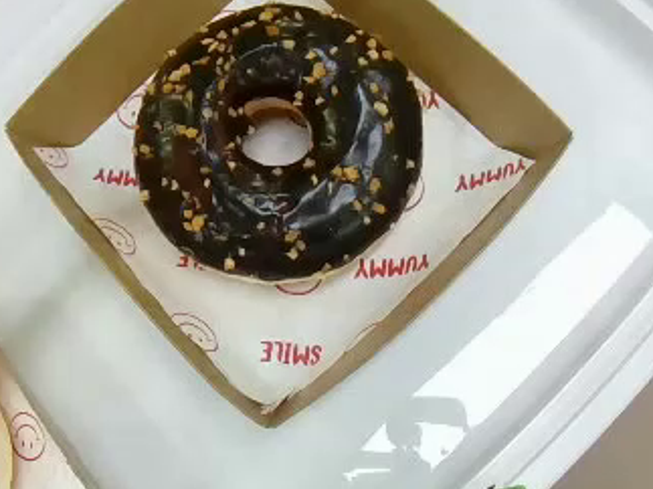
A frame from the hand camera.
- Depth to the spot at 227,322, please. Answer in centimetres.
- 26 centimetres
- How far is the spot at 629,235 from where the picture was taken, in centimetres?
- 26 centimetres
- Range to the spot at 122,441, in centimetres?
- 25 centimetres
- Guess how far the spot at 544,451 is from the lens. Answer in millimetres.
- 225 millimetres
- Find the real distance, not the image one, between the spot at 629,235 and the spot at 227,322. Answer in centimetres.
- 15 centimetres
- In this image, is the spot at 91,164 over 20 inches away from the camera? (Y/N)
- N
